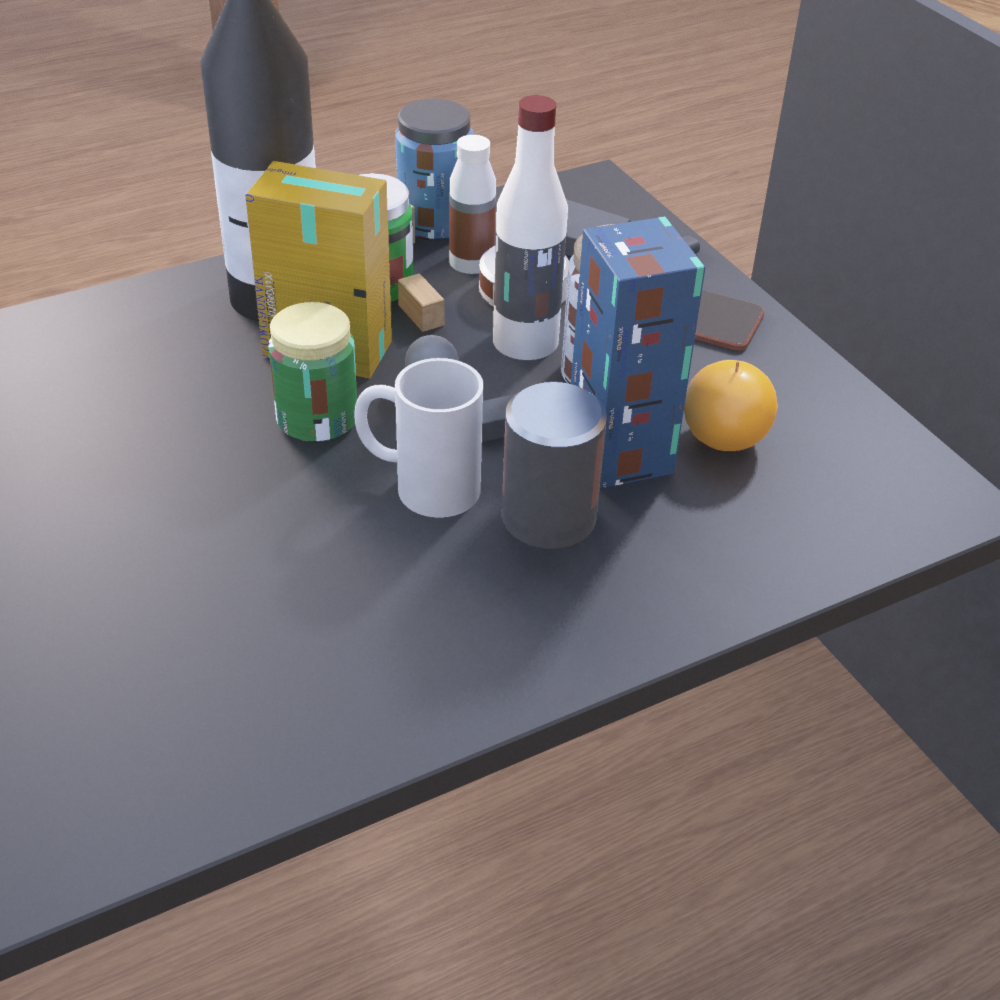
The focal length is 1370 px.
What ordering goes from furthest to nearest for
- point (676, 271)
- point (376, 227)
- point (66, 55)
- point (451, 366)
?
point (66, 55) → point (376, 227) → point (451, 366) → point (676, 271)

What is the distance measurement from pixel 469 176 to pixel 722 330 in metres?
0.27

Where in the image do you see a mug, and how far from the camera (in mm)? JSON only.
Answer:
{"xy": [432, 435], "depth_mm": 1013}

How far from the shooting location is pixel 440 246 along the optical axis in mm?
1359

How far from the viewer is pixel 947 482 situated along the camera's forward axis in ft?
3.66

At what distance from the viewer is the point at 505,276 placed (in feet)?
3.85

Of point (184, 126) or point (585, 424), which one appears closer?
point (585, 424)

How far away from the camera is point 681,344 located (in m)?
1.02

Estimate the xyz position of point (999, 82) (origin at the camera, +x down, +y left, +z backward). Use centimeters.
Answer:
(-39.5, -47.3, -129.4)

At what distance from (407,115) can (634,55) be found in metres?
2.06

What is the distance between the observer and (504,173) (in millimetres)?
2785

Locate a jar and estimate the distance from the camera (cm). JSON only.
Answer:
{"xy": [430, 160], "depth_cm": 130.0}

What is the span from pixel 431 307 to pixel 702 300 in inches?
10.15

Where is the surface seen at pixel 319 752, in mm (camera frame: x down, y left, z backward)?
(166, 119, -899)

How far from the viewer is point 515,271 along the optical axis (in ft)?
3.82

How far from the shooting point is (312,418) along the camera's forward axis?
110.7cm

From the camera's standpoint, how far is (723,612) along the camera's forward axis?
1.00 metres

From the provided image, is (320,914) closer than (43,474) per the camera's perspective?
No

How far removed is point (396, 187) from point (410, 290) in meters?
0.09
